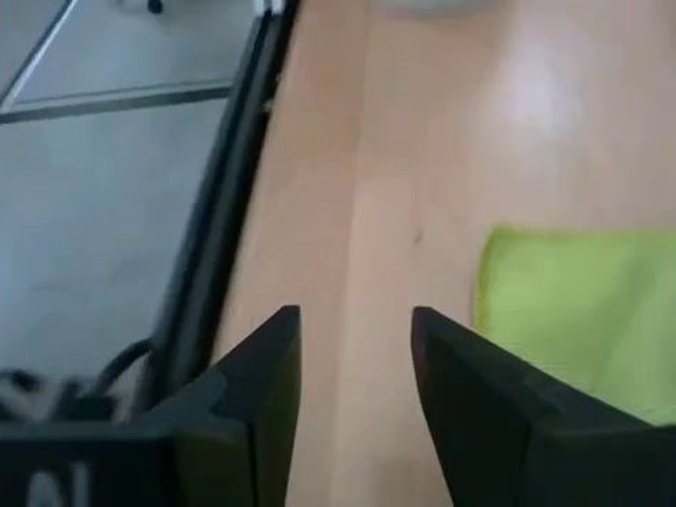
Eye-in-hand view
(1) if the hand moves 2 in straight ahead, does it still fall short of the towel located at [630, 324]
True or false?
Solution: false
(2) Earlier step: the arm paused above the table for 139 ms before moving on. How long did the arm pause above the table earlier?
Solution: The arm paused for 139 ms.
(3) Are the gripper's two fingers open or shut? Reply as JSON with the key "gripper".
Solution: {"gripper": "open"}
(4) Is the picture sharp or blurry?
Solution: The picture is rather blurry, with soft edges on most things.
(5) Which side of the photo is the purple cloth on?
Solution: The right side, but it's green.
